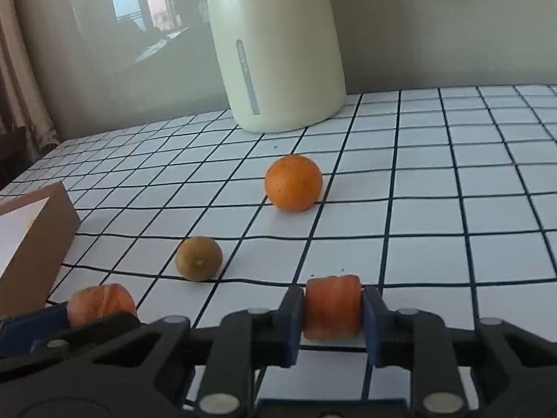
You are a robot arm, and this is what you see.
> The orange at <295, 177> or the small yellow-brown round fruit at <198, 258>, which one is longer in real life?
orange
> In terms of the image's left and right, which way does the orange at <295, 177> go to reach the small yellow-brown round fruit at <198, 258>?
left
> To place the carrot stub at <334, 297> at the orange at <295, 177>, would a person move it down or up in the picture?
up
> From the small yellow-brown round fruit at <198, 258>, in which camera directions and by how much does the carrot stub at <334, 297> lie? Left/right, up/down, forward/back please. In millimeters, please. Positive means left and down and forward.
-75, 3, -70
